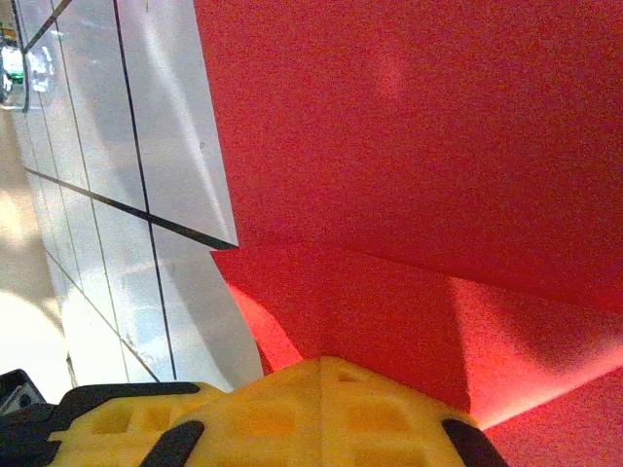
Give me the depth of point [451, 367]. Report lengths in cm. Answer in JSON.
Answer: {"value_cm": 6.5}
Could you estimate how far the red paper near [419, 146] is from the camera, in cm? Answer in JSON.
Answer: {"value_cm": 6.4}
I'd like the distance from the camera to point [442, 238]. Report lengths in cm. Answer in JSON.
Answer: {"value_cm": 6.4}
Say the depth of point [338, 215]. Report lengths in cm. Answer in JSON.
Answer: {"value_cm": 8.1}
